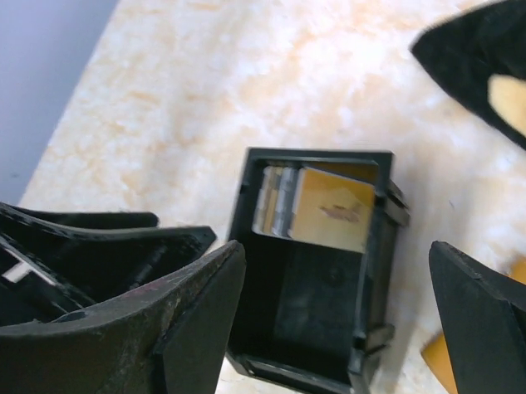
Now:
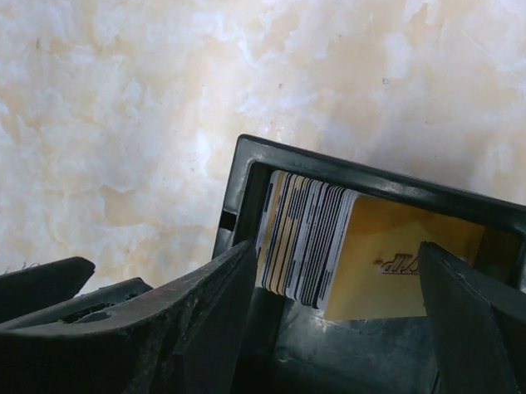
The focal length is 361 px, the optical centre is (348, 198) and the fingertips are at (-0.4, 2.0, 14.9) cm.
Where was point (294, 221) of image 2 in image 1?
[276, 191]
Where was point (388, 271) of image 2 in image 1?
[330, 215]
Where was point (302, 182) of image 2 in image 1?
[279, 169]
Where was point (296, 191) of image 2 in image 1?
[277, 175]
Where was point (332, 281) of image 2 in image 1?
[296, 219]
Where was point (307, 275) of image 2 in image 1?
[284, 220]
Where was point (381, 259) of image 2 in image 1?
[325, 207]
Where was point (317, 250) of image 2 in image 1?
[288, 203]
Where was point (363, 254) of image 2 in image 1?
[313, 202]
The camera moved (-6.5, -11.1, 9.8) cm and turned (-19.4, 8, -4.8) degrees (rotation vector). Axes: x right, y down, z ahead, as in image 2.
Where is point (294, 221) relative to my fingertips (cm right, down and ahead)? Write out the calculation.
Match in image 1: (276, 191)
Lens distortion: small
With the camera's turn undone = (276, 191) rotated by (19.4, -8, 4.8) degrees = (220, 51)
Shift in y = 51 − 221 = -170 px
Pixels from centre = 51 − 198 = -147 px
Depth = (focal length × move down − pixels from centre × move ahead) / shift = (361 × (-11.1) − (-147) × 9.8) / (-170) = (-4007.1 − (-1440.6)) / (-170) = -2566.5 / (-170) = 15.1 cm
Right of the camera = (x − centre x) × depth / focal length = (294 − 348) × 15.1 / 361 = -2.3 cm
Down from the camera = (y − centre y) × depth / focal length = (221 − 198) × 15.1 / 361 = 1.0 cm
From the fingertips = (right, down, depth) − fingertips = (-2.3, 1.0, 15.1) − (-0.4, 2.0, 14.9) = (-1.9, -1.0, 0.2) cm
Is that point where the fingertips would close? maybe
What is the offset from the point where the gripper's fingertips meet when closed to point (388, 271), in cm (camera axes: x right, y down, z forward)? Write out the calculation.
Match in image 1: (330, 215)
Lens distortion: small
With the camera's turn undone = (330, 215) rotated by (19.4, -8, 4.8) degrees = (280, 85)
Shift in y = 85 − 271 = -186 px
Pixels from centre = 85 − 198 = -113 px
Depth = (focal length × move down − pixels from centre × move ahead) / shift = (361 × (-11.1) − (-113) × 9.8) / (-186) = (-4007.1 − (-1107.4)) / (-186) = -2899.7 / (-186) = 15.6 cm
Right of the camera = (x − centre x) × depth / focal length = (388 − 348) × 15.6 / 361 = 1.7 cm
Down from the camera = (y − centre y) × depth / focal length = (271 − 198) × 15.6 / 361 = 3.2 cm
From the fingertips = (right, down, depth) − fingertips = (1.7, 3.2, 15.6) − (-0.4, 2.0, 14.9) = (2.1, 1.2, 0.7) cm
Is that point where the fingertips would close? maybe
